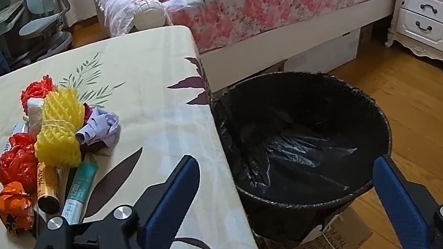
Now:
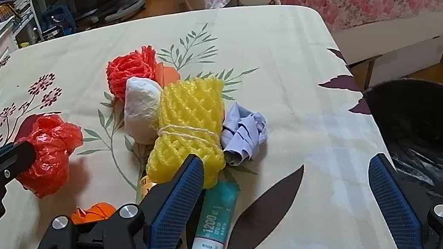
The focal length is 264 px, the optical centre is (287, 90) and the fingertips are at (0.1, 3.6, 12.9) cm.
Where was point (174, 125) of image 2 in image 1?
[46, 120]
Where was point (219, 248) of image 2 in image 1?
[79, 206]
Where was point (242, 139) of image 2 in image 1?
[90, 127]
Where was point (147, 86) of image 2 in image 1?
[40, 102]
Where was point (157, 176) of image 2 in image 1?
[39, 154]
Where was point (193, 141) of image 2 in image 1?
[56, 128]
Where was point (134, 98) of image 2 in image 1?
[32, 112]
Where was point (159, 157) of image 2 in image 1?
[38, 140]
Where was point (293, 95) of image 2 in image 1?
[146, 97]
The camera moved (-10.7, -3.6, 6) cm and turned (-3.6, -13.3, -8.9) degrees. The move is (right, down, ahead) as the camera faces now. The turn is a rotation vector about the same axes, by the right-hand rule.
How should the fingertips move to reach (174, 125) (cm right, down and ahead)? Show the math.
Same point in image 1: (46, 120)
Lens distortion: too large to triangulate
Depth by eye ~ 14.6 cm
Right of the camera ~ -6.8 cm
Down from the camera ~ 2.1 cm
Offset = (right, down, depth) - fingertips = (-6.8, 2.1, 14.6) - (0.1, 3.6, 12.9) = (-6.9, -1.5, 1.7) cm
Between the fingers? no
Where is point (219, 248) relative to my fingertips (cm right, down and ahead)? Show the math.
Same point in image 1: (79, 206)
Lens distortion: large, but it mostly cancels out here
Without the rotation = (79, 206) rotated by (3.6, 13.3, 8.9) degrees = (156, 149)
Parallax in y = 149 - 248 = -99 px
Pixels from centre = 149 - 90 = 59 px
Depth = (focal length * move down - pixels from centre * move ahead) / parallax = (264 * (-3.6) - 59 * 6) / (-99) = (-950.4 - 354) / (-99) = -1304.4 / (-99) = 13.2 cm
Right of the camera ~ -4.0 cm
Down from the camera ~ 9.4 cm
Offset = (right, down, depth) - fingertips = (-4.0, 9.4, 13.2) - (0.1, 3.6, 12.9) = (-4.1, 5.8, 0.3) cm
Between the fingers? no
